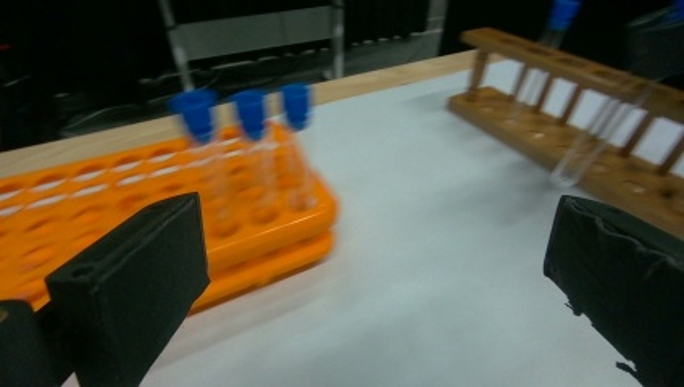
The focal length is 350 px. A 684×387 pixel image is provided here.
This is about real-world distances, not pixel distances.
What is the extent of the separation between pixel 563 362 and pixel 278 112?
0.371 metres

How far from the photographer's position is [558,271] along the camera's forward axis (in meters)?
0.081

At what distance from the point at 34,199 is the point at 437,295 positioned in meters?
0.252

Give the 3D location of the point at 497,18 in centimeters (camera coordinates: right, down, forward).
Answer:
(55.1, -62.3, 123.2)

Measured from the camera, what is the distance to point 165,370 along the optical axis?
181 mm

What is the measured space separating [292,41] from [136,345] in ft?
5.953

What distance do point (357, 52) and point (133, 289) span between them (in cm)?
237.8

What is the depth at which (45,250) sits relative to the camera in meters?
0.180

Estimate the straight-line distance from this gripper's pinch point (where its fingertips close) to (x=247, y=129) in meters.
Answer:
0.080

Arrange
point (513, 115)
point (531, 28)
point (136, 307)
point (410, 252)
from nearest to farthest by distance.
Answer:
point (136, 307)
point (410, 252)
point (513, 115)
point (531, 28)

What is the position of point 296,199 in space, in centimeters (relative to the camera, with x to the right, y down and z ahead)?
(-2.7, 0.3, 20.3)

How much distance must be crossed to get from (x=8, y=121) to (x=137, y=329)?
1455 millimetres

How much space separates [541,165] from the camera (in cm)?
32.1

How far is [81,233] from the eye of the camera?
0.619 ft

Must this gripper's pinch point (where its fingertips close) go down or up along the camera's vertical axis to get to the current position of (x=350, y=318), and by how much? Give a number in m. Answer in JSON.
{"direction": "down", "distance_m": 0.065}

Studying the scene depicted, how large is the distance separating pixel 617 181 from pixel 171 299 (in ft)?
1.094

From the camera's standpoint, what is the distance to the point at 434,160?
32.6 cm

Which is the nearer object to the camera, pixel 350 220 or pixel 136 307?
pixel 136 307

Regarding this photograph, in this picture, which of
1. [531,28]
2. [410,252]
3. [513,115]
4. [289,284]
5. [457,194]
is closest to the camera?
[289,284]

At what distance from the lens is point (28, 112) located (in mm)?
1296

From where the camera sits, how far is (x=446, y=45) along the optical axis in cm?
143.1

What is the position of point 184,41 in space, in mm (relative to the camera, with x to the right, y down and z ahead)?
(-658, -640, 1454)

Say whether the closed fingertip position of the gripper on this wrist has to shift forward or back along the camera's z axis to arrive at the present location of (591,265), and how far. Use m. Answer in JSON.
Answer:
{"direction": "back", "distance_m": 0.042}

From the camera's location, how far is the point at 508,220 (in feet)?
0.877

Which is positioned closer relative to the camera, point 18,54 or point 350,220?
point 350,220

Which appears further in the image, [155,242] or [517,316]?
[517,316]

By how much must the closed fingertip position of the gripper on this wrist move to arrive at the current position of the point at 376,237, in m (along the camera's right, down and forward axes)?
(0.015, 0.024, 0.139)
